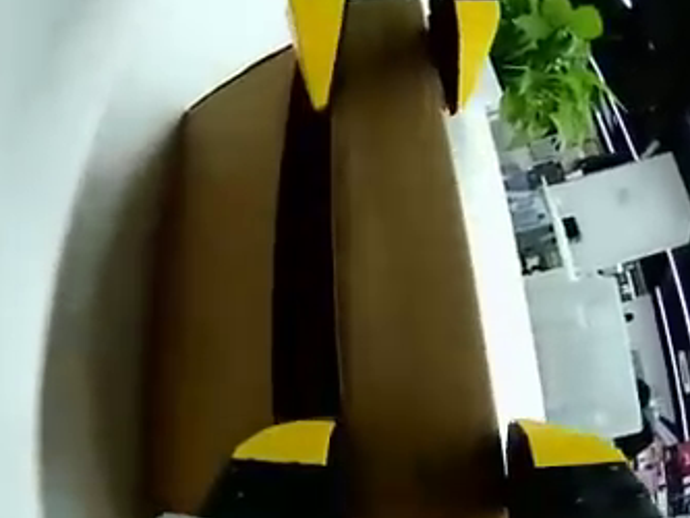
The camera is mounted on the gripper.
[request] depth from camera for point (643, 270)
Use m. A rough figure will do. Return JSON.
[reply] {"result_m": 4.6}
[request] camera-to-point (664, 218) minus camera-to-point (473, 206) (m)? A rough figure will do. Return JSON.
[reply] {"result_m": 3.4}
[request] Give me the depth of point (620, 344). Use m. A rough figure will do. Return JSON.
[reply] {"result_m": 1.0}
